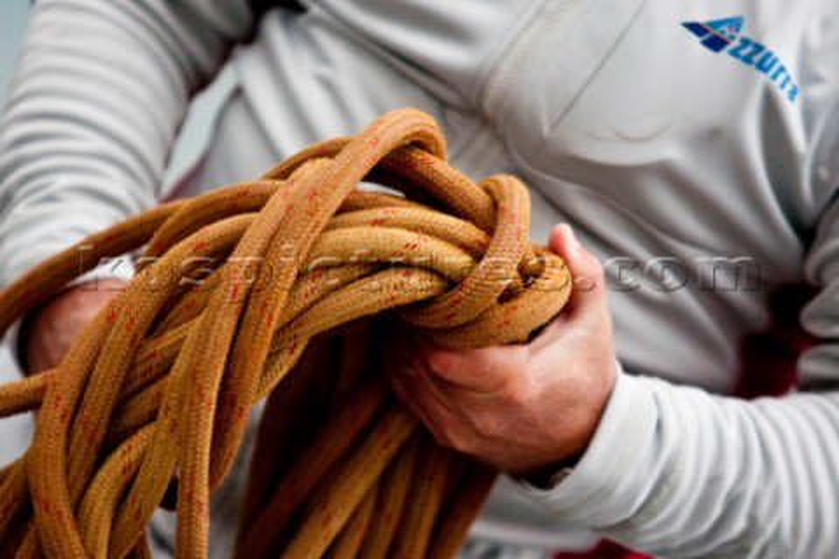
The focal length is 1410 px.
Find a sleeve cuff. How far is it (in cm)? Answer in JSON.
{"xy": [603, 460], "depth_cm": 86.2}
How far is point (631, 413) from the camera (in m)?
0.868
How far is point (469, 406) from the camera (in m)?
0.833
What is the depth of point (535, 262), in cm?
78.9
